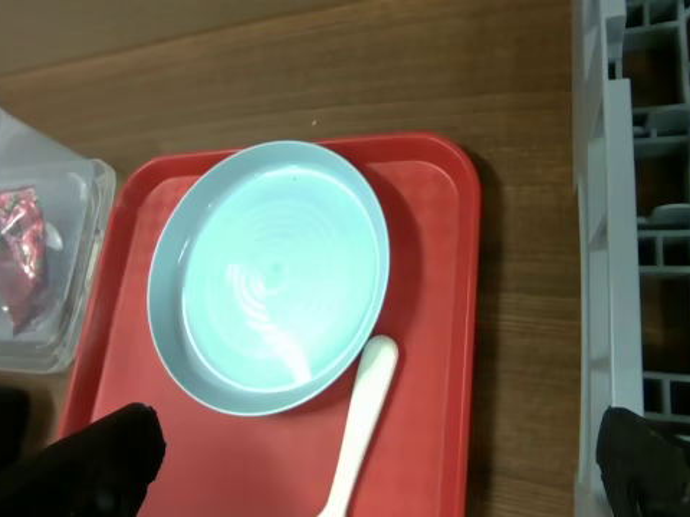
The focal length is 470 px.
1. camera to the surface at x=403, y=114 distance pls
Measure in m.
0.323 m
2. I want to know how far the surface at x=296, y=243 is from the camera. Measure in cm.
32.5 cm
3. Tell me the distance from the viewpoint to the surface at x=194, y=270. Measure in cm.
35.5 cm
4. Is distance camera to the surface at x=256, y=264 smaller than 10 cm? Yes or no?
no
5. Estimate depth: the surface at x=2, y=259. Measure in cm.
40.9 cm
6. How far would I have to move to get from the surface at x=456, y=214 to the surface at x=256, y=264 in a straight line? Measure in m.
0.144 m
